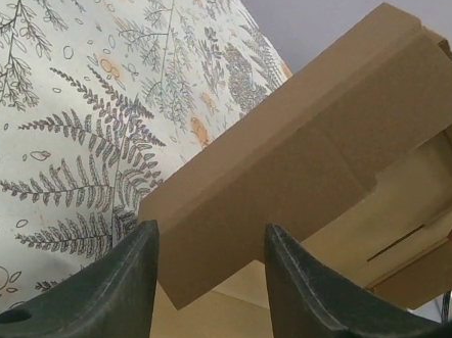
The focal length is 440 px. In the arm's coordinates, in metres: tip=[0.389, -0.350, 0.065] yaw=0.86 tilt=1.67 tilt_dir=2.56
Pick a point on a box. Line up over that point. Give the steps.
Box: pixel (333, 165)
Going straight down, the gripper lands at: (183, 246)
Error right in the image ~ 0.014 m
Error up in the image ~ 0.015 m
Image right, in the arm's axes = (cos(yaw), sin(yaw)) = (cos(0.86), sin(0.86)) = (0.652, 0.758)
Image up, in the arm's axes = (-sin(yaw), cos(yaw)) = (-0.758, 0.652)
Move = error right * image right + error up * image up = 0.014 * (0.652, 0.758) + 0.015 * (-0.758, 0.652) = (-0.002, 0.020) m
New position = tip + move = (0.389, -0.350) + (-0.002, 0.020) = (0.387, -0.330) m
Distance to move = sqrt((-0.002)**2 + 0.020**2) = 0.02010 m
Lined up before moving (within 0.02 m)? 0.02010 >= 0.02, so no
